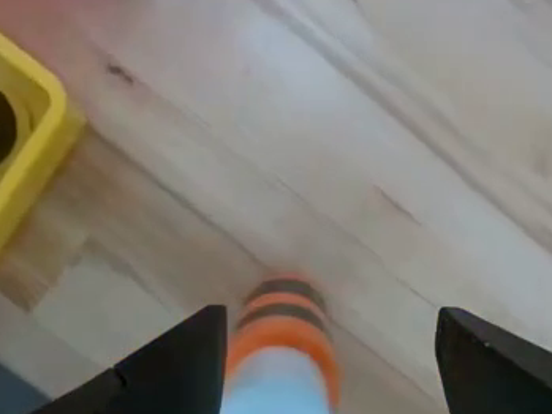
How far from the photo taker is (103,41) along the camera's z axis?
0.205m

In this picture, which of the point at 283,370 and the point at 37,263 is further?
the point at 37,263

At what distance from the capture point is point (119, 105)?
0.677 ft

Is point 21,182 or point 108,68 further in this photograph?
point 108,68

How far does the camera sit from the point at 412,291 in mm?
207

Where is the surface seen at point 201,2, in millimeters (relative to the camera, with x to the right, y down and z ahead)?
(-28, -78, 203)

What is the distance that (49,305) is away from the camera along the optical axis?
0.213m

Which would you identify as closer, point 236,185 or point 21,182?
point 21,182

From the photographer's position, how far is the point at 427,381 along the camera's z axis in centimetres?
20.9

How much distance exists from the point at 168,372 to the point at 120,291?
148 mm

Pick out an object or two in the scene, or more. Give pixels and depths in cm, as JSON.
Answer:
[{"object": "desk", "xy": [538, 141], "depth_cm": 20.1}, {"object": "orange paint bottle", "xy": [277, 380], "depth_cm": 11.9}]

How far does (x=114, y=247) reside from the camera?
0.211 m

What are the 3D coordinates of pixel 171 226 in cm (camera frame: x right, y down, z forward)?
(-4.2, 0.8, 20.9)

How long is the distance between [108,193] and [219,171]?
1.81 inches

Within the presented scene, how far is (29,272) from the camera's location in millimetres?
213

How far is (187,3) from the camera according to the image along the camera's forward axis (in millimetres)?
203

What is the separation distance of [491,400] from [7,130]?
179 millimetres

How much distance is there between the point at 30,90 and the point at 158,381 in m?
0.171
